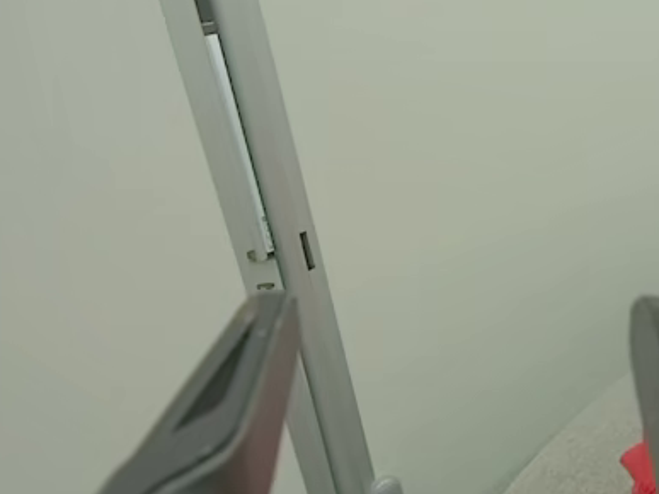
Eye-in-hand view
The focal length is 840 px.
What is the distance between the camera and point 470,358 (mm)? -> approximately 898mm
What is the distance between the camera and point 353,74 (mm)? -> approximately 778mm
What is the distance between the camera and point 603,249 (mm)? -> approximately 1041mm
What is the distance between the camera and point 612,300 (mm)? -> approximately 1054mm
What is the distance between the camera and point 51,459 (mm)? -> approximately 619mm
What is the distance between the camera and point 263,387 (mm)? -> approximately 89mm
